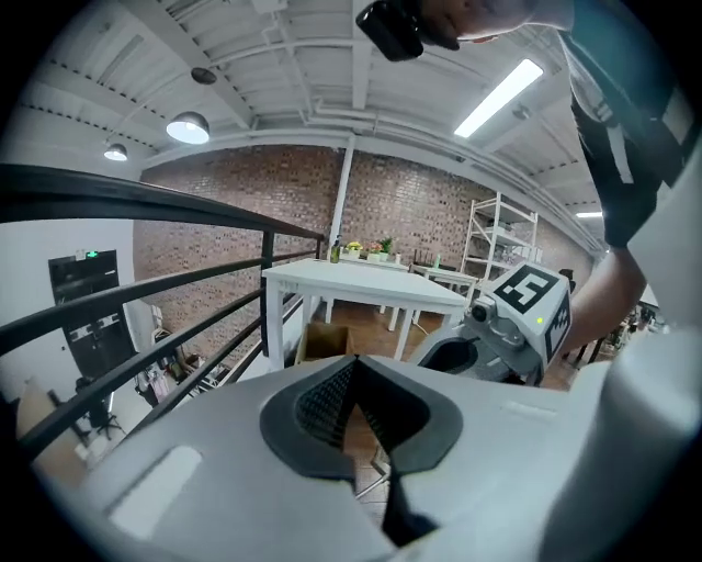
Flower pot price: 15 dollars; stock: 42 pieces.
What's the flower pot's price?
The flower pot costs 15 dollars.

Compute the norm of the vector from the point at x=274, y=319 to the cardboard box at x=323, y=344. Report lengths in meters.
0.66

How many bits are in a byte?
Eight bits

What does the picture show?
A fisheye view from a gripper shows a loft-like room with white tables, a black railing, a brick wall, and a person's arm beside another gripper device with a black-and-white marker.

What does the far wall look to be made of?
It looks to be made of brick.

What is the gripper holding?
The gripper doesn't appear to be holding anything.

